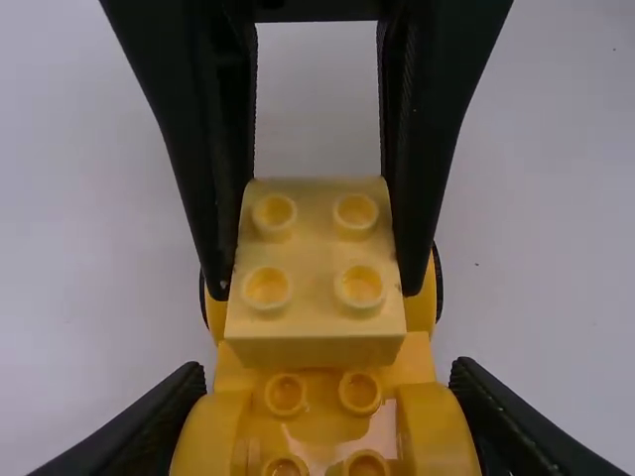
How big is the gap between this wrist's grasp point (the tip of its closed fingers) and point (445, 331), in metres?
0.041

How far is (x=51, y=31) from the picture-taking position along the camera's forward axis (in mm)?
215

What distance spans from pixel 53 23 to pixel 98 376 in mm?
219

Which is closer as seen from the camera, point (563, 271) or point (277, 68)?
point (563, 271)

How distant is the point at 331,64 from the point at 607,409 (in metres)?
0.177

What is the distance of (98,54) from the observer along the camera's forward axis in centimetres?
20.2

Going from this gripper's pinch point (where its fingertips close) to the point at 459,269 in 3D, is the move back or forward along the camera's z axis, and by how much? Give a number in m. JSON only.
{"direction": "forward", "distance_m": 0.032}

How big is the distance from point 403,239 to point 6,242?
0.142 metres

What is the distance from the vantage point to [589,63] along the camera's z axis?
19.3cm

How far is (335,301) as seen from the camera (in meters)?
0.067

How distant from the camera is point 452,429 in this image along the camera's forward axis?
0.069 meters

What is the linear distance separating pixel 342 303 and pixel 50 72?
213mm

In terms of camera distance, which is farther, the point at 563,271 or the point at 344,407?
the point at 563,271

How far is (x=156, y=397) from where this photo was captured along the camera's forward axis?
73mm

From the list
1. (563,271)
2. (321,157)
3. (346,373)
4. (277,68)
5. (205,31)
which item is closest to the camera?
(205,31)

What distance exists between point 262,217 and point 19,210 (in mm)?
121

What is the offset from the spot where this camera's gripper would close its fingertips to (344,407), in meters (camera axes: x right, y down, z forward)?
(0.003, -0.001, -0.017)

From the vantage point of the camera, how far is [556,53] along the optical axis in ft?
0.651

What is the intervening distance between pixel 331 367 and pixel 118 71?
0.189 m

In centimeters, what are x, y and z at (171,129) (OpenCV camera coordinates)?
(-2.4, -1.8, 6.1)

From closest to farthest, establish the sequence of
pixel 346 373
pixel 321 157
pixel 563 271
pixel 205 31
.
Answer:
pixel 205 31
pixel 346 373
pixel 563 271
pixel 321 157

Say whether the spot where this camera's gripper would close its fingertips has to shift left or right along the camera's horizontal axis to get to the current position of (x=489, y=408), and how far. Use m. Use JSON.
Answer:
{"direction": "right", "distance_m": 0.029}

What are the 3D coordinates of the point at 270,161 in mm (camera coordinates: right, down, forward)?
(-22, -32, 156)

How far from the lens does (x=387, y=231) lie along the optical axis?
77mm

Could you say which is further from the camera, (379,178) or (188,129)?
(379,178)

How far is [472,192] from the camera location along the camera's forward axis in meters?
0.145

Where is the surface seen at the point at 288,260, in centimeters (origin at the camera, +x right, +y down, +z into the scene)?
(-0.7, 0.3, 7.3)
